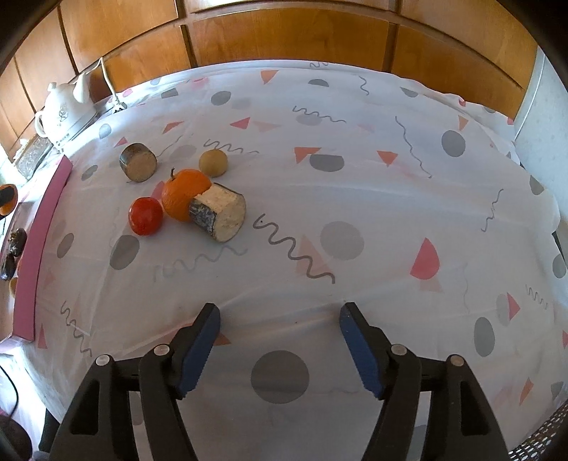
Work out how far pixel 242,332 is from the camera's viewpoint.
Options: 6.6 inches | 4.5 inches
4.5 inches
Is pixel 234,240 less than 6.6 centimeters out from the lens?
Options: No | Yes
No
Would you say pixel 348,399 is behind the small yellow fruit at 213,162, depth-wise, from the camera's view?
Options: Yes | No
No
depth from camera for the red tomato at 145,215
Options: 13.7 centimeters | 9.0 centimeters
13.7 centimeters
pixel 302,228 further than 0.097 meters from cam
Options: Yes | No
Yes
